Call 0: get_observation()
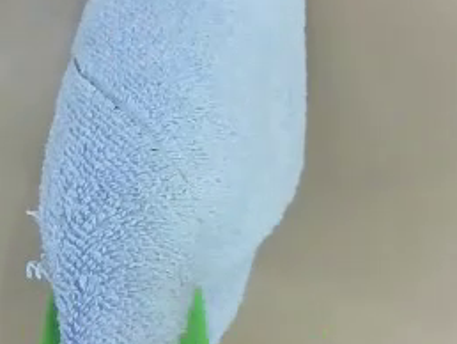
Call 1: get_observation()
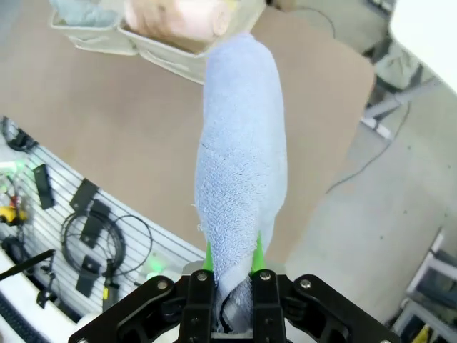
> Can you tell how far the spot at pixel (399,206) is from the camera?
143.8 cm
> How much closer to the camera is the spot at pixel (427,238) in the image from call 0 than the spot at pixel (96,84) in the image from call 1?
27.7 cm
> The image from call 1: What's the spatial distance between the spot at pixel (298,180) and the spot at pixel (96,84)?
54.9 cm
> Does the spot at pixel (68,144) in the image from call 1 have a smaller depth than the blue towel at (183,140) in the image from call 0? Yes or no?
No
